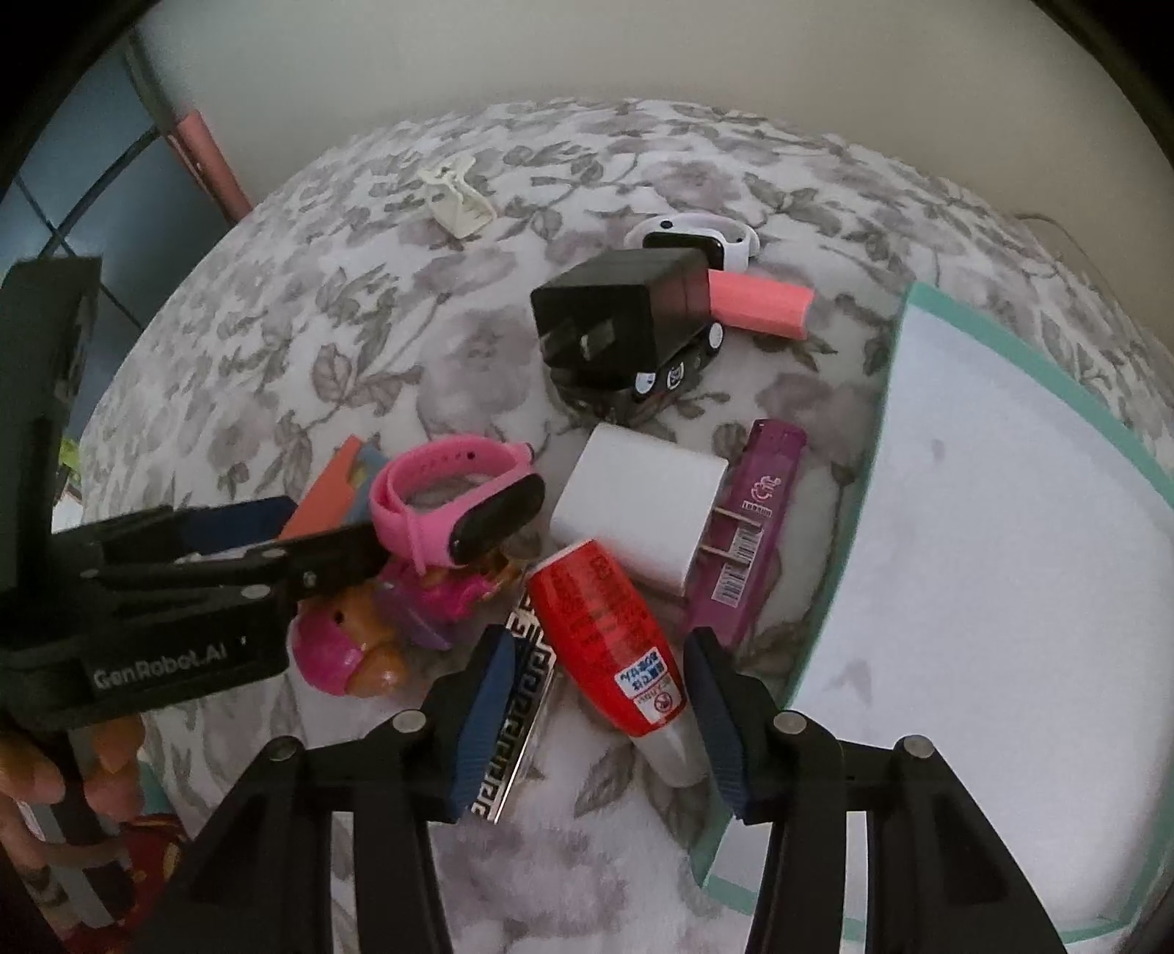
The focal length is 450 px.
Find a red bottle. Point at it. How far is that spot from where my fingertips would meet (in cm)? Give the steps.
Where the fingertips would meet: at (598, 641), depth ≈ 12.9 cm
Red bottle: at (604, 641), depth ≈ 10.9 cm
Ahead = object depth - fingertip depth = 10.9 - 12.9 = -2.0 cm
Right of the fingertips ≈ 0.1 cm
Down from the fingertips ≈ -0.6 cm
Straight-line distance = sqrt(ahead^2 + right^2 + down^2) = sqrt((-2.0)^2 + 0.1^2 + (-0.6)^2) = 2.1 cm
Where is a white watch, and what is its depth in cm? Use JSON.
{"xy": [697, 238], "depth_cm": 16.4}
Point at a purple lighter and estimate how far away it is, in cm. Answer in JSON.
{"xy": [748, 528], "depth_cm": 13.6}
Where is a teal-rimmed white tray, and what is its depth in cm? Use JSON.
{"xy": [976, 558], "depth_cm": 12.4}
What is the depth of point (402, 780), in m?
0.060
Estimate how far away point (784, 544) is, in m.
0.143
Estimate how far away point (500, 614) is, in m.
0.148
